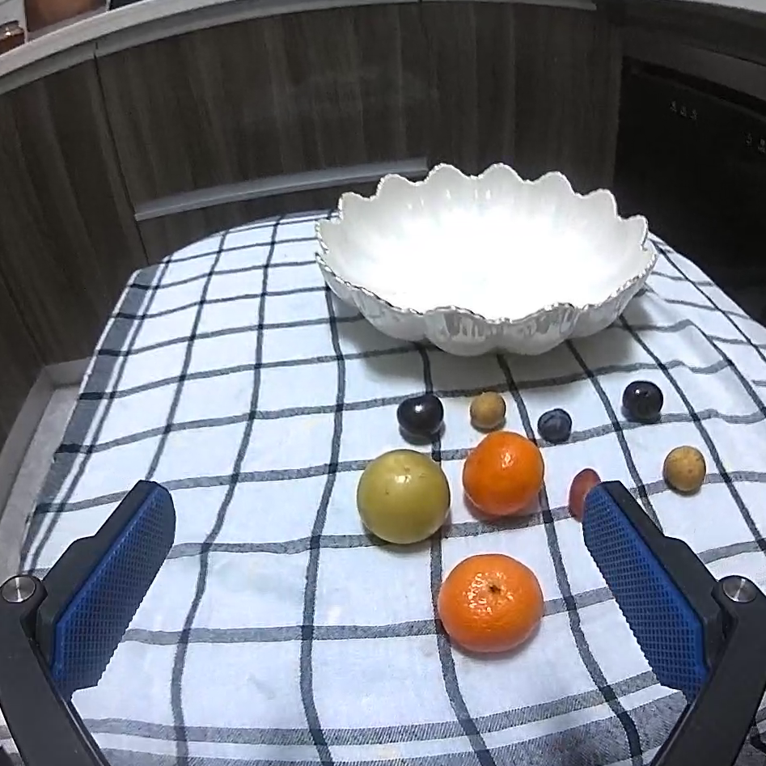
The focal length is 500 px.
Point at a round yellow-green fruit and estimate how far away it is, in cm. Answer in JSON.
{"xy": [403, 495], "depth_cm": 22.8}
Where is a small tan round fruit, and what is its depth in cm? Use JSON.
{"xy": [488, 410], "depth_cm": 29.9}
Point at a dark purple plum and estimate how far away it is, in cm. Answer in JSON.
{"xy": [421, 416], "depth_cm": 29.7}
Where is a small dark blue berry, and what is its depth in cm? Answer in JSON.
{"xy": [555, 425], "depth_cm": 28.9}
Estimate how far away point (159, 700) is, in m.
0.17
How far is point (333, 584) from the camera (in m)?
0.23
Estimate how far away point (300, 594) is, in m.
0.22
